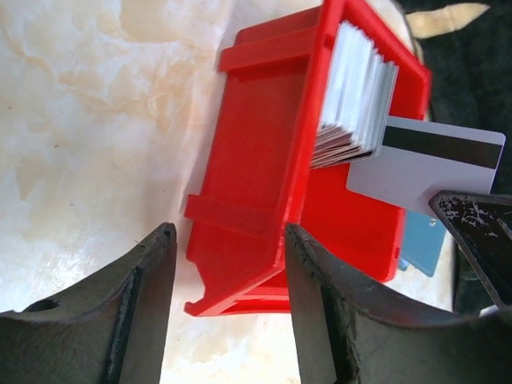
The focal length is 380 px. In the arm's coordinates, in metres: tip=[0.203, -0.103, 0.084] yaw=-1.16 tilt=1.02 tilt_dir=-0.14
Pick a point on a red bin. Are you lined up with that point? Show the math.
Red bin: at (263, 192)
Spot straight below the gripper: (136, 212)
Offset right in the image ≈ 0.041 m
Offset up in the image ≈ 0.012 m
Image right, in the arm's axes = (cos(yaw), sin(yaw)) = (cos(-1.16), sin(-1.16)) = (0.399, -0.917)
Image up, in the arm's axes = (-sin(yaw), cos(yaw)) = (0.917, 0.399)
Move = offset right * image right + offset up * image up = 0.041 * (0.399, -0.917) + 0.012 * (0.917, 0.399) = (0.027, -0.033) m
Goal = tip + move = (0.203, -0.103) + (0.027, -0.033) = (0.230, -0.136) m
Distance to move = sqrt(0.027^2 + (-0.033)^2) = 0.043 m
Lined up (within 0.02 m)? 0.043 >= 0.02, so no
